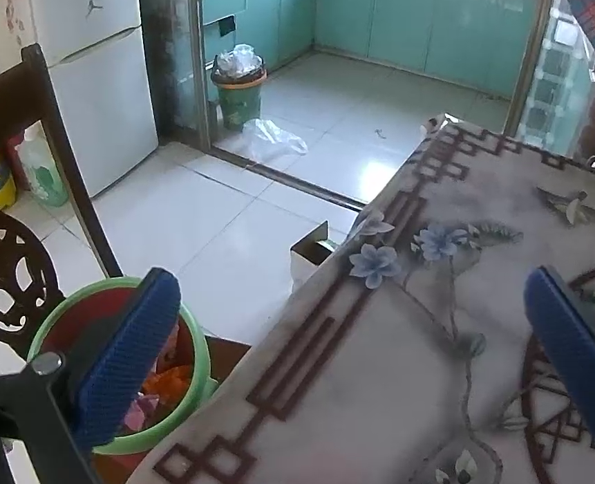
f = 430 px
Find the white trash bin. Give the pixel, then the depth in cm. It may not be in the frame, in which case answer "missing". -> missing
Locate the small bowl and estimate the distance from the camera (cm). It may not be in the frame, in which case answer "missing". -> missing
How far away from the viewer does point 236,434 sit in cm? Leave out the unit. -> 34.8
